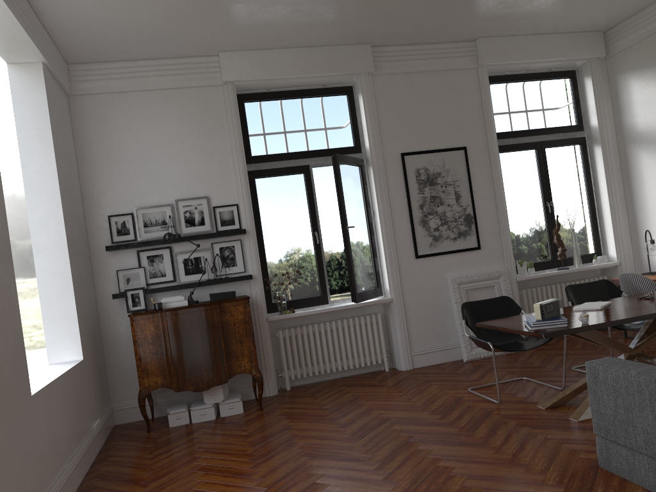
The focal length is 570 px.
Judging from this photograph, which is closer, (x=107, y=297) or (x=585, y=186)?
(x=107, y=297)

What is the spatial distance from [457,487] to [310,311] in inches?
137

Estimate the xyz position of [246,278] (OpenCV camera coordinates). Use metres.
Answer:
(-0.92, 0.23, 6.42)

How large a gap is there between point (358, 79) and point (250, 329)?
11.0 ft

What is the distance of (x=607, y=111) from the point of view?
7721 mm

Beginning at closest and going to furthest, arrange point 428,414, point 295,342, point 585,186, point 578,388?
point 578,388
point 428,414
point 295,342
point 585,186

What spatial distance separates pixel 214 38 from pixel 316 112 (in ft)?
5.20

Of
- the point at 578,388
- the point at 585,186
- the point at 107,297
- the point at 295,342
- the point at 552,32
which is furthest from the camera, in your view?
the point at 585,186

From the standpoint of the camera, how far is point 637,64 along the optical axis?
7.23 meters

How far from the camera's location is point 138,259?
6307mm

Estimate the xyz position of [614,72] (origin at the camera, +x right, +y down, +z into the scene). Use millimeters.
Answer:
(3841, -2502, 7626)

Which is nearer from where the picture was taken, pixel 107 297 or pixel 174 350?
pixel 174 350

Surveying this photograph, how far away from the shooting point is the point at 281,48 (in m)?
6.62

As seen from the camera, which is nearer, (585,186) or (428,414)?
(428,414)

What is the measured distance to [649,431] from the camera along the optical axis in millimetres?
3016

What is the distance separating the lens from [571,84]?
312 inches

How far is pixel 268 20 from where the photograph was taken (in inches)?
229

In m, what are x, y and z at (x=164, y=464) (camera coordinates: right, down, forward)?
(-1.34, 1.69, 4.67)

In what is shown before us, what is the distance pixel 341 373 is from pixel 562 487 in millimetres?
4084

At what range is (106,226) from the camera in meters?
6.28

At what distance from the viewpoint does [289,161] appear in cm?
702

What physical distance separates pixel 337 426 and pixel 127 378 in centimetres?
261

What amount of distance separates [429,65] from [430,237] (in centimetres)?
217
